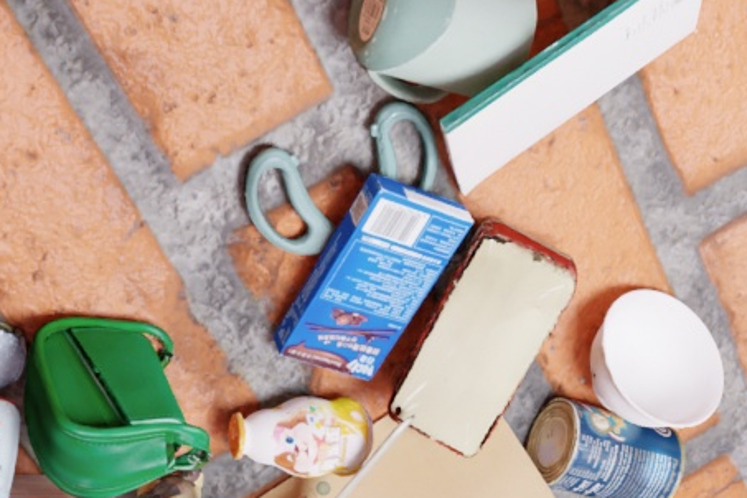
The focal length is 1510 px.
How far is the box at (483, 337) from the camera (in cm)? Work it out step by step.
Edges: (536, 241), (421, 432)
Real span ≈ 16.9 cm
Span in the image = sqrt((536 - 421)^2 + (432 - 241)^2) = 223 px
Depth = focal length * real span / span in the image = 1510 * 16.9 / 223 = 114.4 cm
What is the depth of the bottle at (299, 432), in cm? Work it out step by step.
Edges: (229, 436), (368, 436)
Real span ≈ 10.9 cm
Span in the image = 368 - 229 = 139 px
Depth = focal length * real span / span in the image = 1510 * 10.9 / 139 = 118.4 cm
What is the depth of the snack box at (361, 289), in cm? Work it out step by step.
Edges: (426, 192), (317, 366)
Real span ≈ 15.3 cm
Span in the image = sqrt((426 - 317)^2 + (366 - 192)^2) = 205 px
Depth = focal length * real span / span in the image = 1510 * 15.3 / 205 = 112.7 cm
